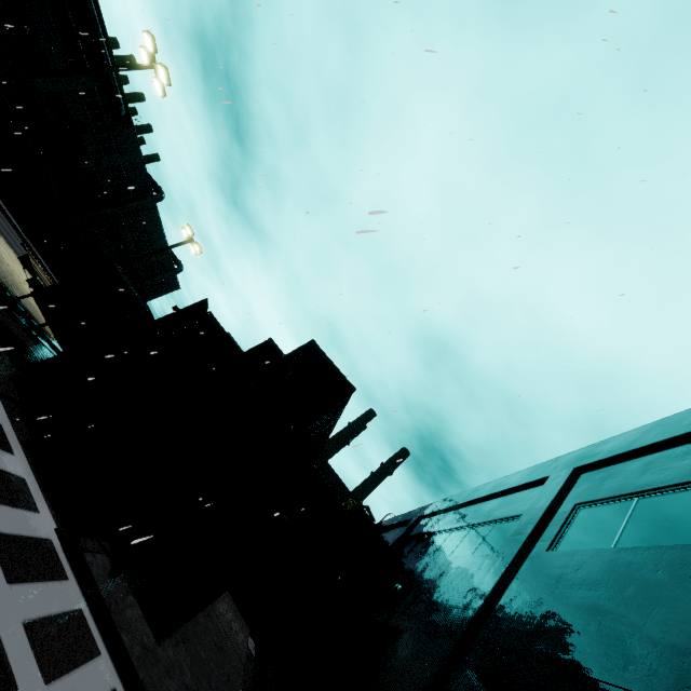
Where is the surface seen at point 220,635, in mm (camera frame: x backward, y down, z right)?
(-13922, 11681, -5025)

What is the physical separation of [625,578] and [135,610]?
942 cm

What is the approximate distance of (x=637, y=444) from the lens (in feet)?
25.6

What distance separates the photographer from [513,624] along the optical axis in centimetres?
625

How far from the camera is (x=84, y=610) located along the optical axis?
624 cm

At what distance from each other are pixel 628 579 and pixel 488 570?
346 cm

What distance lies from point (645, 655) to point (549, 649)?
1509 mm

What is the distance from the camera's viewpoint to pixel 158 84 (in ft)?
55.7

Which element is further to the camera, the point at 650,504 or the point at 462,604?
the point at 462,604

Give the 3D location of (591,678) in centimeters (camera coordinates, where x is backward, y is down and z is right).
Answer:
(-438, 422, 311)

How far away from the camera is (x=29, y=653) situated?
4.45 m

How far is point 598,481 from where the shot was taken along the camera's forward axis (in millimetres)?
8203

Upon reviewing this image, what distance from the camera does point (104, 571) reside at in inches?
284

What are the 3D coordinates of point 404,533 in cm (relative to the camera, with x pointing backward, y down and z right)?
(-1767, 964, 301)

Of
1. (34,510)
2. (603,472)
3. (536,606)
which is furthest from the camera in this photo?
(603,472)

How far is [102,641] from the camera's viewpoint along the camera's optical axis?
20.2ft

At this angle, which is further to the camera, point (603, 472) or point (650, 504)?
point (603, 472)

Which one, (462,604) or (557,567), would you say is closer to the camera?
(557,567)

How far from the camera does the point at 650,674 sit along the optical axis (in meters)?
3.90

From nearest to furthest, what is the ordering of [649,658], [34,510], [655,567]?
1. [649,658]
2. [655,567]
3. [34,510]

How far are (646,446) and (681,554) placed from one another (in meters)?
3.28

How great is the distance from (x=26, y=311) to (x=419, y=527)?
20796 mm

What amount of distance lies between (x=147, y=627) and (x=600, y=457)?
37.1 feet
